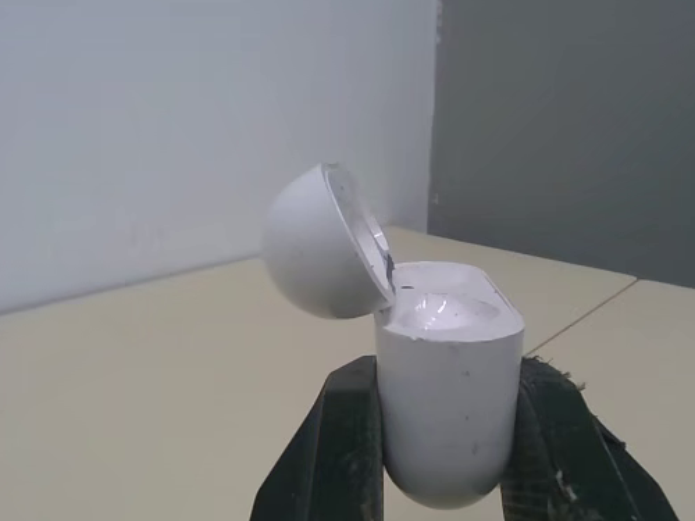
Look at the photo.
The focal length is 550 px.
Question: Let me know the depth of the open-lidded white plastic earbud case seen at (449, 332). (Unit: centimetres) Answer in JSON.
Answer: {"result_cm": 7.0}

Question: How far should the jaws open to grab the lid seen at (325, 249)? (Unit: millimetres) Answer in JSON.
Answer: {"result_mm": 17}

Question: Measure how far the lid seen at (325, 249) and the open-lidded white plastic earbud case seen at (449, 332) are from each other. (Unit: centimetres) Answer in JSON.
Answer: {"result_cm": 1.9}

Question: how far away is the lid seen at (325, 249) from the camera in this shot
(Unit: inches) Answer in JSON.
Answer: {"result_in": 2.7}

